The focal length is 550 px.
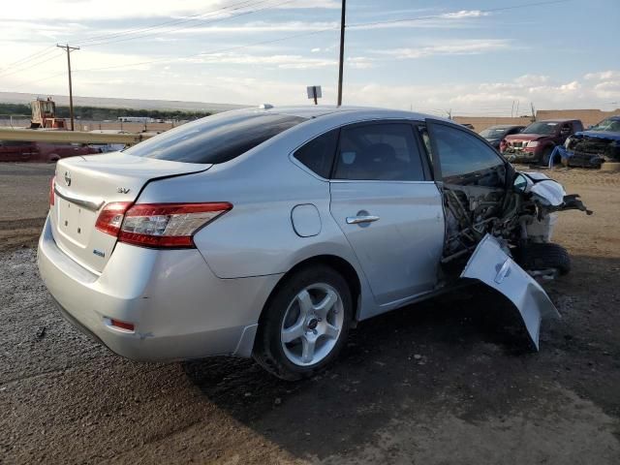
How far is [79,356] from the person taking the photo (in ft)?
12.2

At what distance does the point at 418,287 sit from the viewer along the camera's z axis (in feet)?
13.3

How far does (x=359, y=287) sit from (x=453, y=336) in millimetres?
1055

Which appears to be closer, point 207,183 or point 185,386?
point 207,183

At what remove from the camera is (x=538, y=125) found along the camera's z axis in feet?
70.1

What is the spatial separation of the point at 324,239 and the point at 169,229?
0.94 metres

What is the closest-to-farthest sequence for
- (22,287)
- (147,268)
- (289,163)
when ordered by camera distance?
(147,268)
(289,163)
(22,287)

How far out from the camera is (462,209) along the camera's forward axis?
14.6 ft

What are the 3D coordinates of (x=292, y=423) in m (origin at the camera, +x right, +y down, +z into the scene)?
(-0.10, 1.04, 2.97)

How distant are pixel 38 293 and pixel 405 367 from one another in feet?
10.9

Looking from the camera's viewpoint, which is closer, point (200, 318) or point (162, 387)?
point (200, 318)

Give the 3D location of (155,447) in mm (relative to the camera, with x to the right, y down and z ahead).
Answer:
(-775, 1077, 2742)

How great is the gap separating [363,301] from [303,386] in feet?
2.26

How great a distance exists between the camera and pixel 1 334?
3.98 meters

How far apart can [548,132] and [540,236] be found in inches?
656

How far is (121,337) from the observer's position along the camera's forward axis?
2727 mm

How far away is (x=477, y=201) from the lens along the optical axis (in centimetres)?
465

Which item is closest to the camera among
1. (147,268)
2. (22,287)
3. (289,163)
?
(147,268)

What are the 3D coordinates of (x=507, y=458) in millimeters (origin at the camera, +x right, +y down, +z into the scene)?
(968, 1111, 2684)

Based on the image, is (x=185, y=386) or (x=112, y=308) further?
(x=185, y=386)

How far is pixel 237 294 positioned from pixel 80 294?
0.84m

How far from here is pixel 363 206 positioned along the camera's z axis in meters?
3.52

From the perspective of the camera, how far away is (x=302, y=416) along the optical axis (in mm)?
3047
